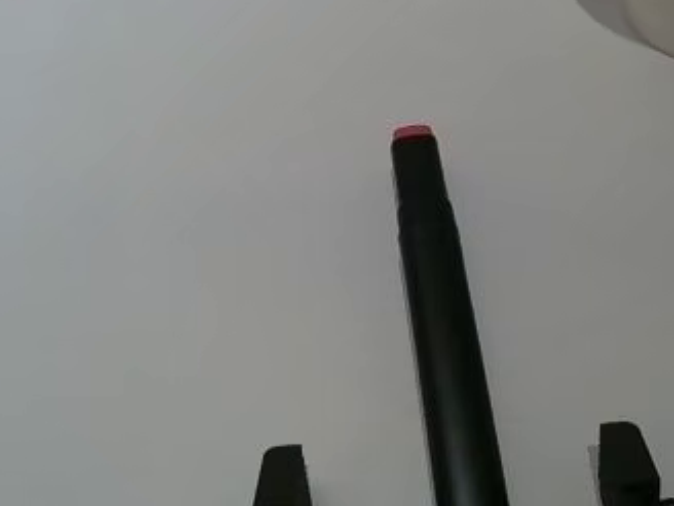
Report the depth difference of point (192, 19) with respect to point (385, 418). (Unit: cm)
10.3 cm
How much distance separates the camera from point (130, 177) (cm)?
23.0 cm
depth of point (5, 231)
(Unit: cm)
22.1 cm
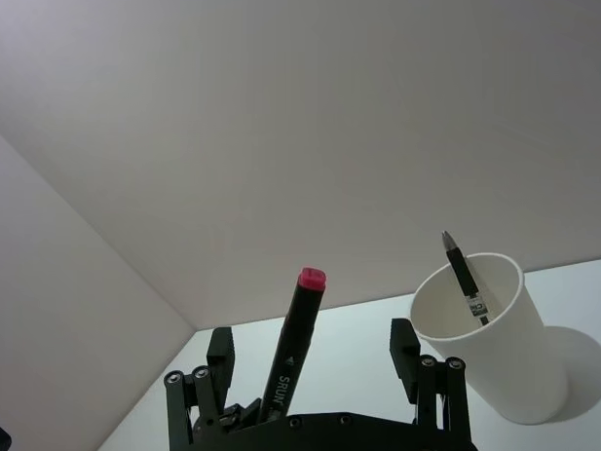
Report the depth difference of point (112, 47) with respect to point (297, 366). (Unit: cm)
29.1 cm
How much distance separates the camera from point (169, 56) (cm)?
45.7 cm
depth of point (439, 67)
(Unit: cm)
32.9 cm
